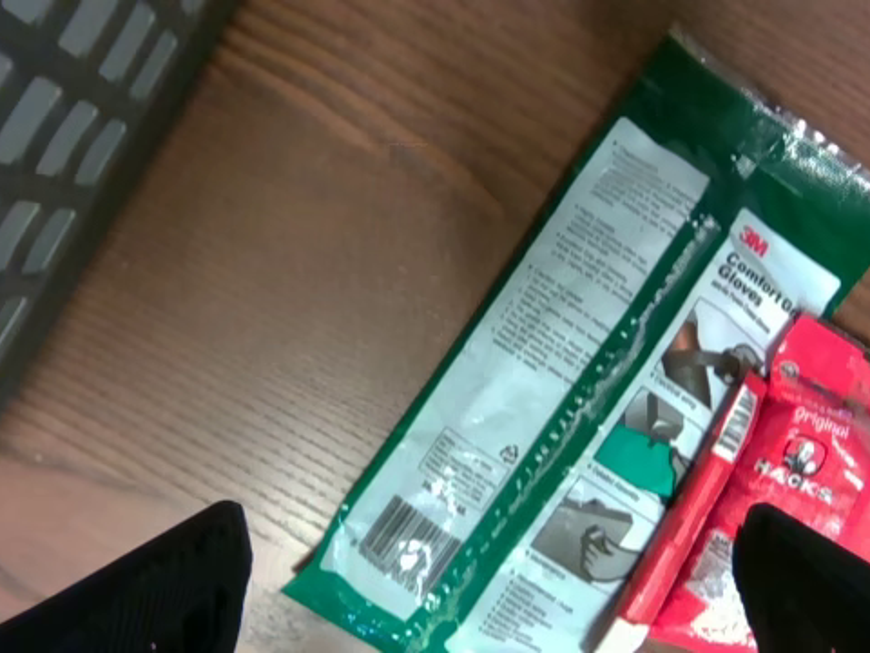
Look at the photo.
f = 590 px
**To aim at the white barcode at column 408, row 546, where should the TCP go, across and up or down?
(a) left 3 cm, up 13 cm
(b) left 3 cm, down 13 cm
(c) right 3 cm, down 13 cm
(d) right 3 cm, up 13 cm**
b

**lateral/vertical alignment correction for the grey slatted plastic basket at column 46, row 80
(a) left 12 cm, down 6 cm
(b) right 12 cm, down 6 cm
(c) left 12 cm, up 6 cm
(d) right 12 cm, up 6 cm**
c

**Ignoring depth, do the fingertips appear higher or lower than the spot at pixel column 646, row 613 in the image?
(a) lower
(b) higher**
b

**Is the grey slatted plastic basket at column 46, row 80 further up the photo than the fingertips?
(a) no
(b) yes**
b

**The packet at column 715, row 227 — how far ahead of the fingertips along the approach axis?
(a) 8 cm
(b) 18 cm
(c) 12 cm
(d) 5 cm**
b

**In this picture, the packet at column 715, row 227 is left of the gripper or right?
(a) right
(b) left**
a

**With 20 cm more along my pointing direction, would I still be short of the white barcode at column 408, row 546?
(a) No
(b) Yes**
a

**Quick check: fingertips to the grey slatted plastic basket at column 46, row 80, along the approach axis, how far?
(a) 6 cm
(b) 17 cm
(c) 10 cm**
c

